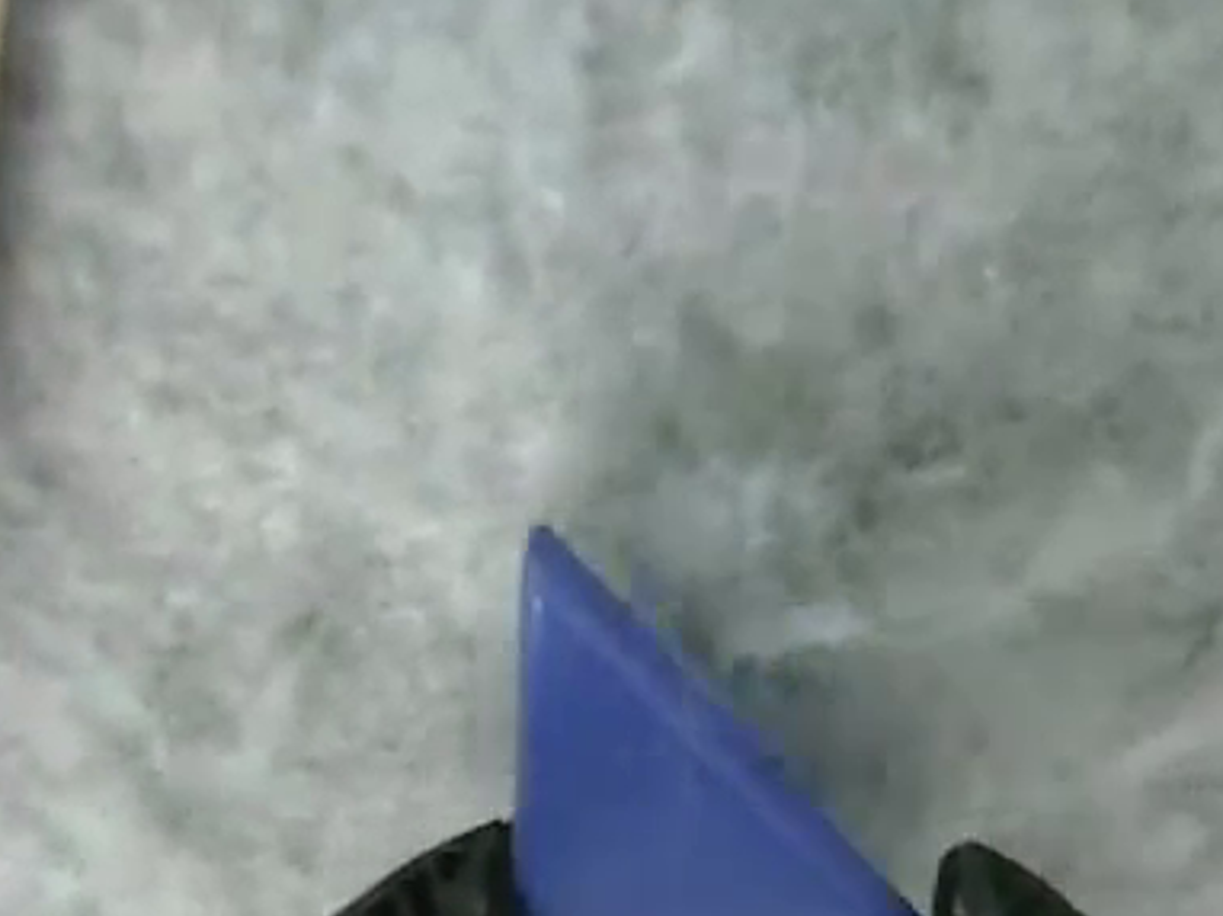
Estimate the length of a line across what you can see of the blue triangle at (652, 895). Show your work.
Real span: about 3.1 cm
Edges: (518, 893), (902, 901)
Apparent span = sqrt((902 - 518)^2 + (901 - 893)^2) = 384 px
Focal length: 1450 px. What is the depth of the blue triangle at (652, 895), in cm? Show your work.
Distance from the camera = focal length * real span / apparent span = 1450 * 3.1 / 384 = 11.7 cm
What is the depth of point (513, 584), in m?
0.121
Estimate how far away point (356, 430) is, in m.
0.115
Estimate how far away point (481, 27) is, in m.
0.101
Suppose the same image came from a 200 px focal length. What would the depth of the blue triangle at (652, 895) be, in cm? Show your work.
Distance from the camera = focal length * real span / apparent span = 200 * 3.1 / 384 = 1.6 cm
